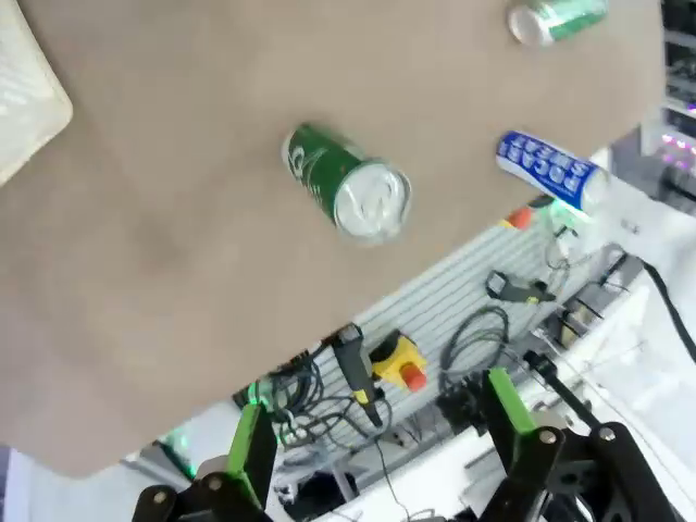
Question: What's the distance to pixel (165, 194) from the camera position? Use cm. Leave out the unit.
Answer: 30.5

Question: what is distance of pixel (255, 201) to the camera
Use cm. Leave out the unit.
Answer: 34.2

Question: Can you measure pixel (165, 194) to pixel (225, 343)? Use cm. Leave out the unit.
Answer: 17.8

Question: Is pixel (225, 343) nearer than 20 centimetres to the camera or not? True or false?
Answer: false

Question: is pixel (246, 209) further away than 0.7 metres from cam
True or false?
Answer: false

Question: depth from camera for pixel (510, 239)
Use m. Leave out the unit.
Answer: 0.715

